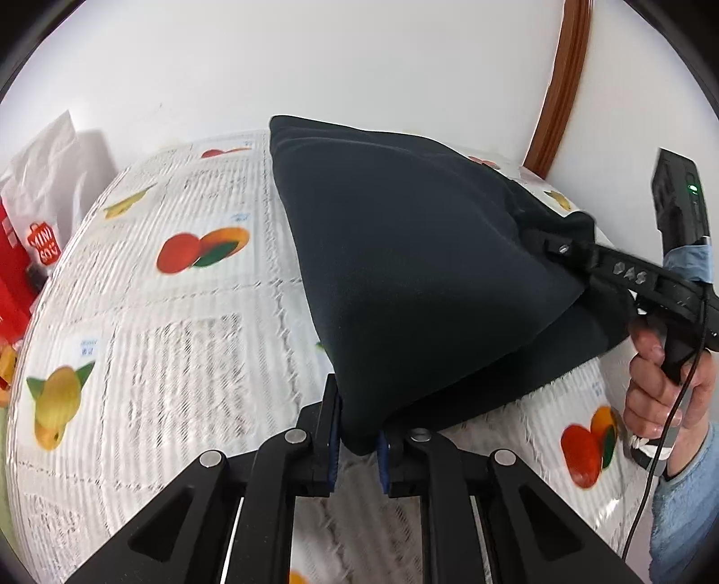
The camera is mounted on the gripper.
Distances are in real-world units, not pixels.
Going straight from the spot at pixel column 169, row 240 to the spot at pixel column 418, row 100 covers fifty-three centimetres.
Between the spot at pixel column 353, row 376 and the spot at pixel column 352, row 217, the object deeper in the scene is the spot at pixel column 352, row 217.
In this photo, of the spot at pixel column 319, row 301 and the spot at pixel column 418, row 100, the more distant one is the spot at pixel column 418, row 100.
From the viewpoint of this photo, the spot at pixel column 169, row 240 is twenty centimetres away.
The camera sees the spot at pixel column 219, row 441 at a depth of eleven centimetres.
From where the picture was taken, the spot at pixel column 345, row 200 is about fifteen centimetres away.
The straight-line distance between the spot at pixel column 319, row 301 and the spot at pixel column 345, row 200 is six centimetres.
